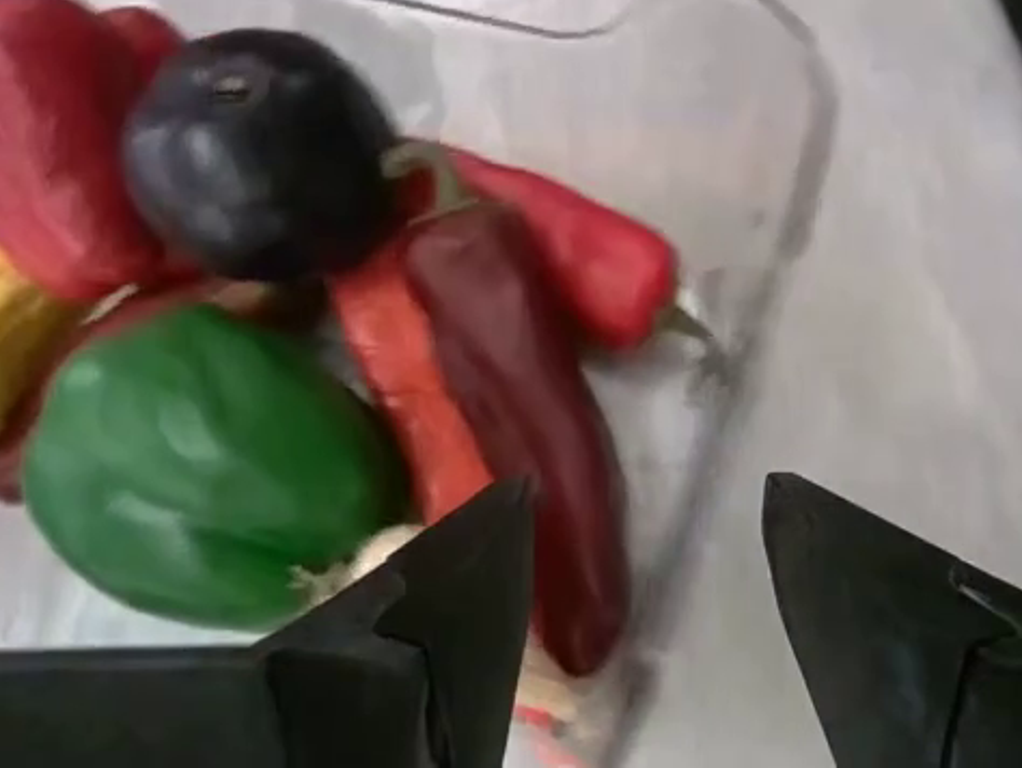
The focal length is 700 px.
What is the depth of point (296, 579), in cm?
15.5
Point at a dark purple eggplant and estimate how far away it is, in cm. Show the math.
Pixel: (257, 141)
Edges: (123, 146), (383, 163)
Size in pixels = sqrt((383 - 123)^2 + (163 - 146)^2) = 261 px
Real size: about 5.9 cm
Depth = focal length * real size / size in pixels = 700 * 5.9 / 261 = 15.8 cm
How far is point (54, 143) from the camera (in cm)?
17.2
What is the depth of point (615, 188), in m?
0.247
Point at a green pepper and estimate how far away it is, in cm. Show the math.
Pixel: (201, 467)
Edges: (89, 343), (293, 572)
Size in pixels = sqrt((293 - 89)^2 + (572 - 343)^2) = 307 px
Real size: about 6.9 cm
Depth = focal length * real size / size in pixels = 700 * 6.9 / 307 = 15.7 cm
